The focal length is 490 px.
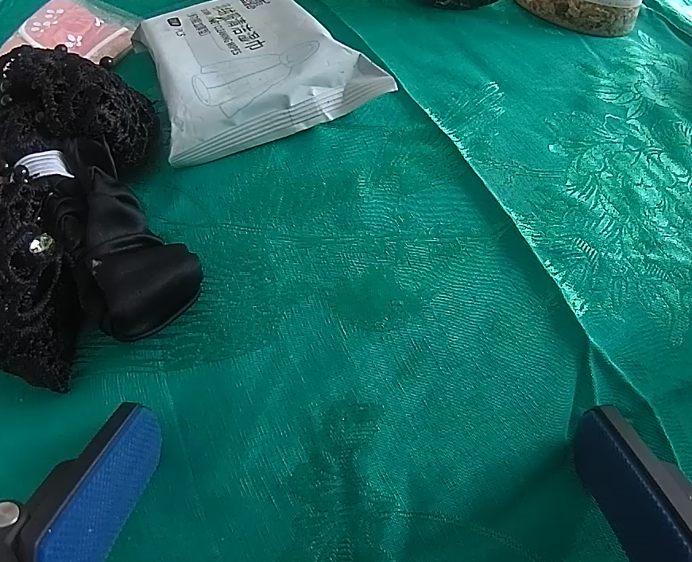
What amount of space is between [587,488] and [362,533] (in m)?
0.055

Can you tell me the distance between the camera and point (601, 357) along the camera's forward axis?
0.395 feet

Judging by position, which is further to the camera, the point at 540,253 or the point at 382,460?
the point at 540,253

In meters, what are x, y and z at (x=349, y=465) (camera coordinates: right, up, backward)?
(0.001, -0.043, -0.109)

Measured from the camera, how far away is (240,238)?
5.82 inches

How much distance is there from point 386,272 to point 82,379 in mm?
93

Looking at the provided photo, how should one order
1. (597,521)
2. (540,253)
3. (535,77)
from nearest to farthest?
(597,521) → (540,253) → (535,77)

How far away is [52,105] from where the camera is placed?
13.0 cm

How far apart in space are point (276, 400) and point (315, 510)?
0.096 ft

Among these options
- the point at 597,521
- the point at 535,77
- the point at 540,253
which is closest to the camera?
the point at 597,521

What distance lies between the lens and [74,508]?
0.233 ft

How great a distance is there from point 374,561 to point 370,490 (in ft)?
0.055

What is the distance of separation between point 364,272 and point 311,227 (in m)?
0.023

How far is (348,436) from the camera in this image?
0.370ft

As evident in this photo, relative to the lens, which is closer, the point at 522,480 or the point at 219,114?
the point at 522,480

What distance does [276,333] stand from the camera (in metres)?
0.129

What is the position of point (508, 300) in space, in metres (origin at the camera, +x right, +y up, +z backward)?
(0.045, -0.006, -0.132)

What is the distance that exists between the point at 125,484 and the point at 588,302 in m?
0.129

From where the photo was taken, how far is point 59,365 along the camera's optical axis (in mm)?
116

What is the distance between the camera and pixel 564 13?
8.82 inches

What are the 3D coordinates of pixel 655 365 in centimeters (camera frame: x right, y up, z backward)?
(8.7, -2.4, -11.7)

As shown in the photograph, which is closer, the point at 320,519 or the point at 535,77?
the point at 320,519

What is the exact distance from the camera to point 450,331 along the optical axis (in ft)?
0.420
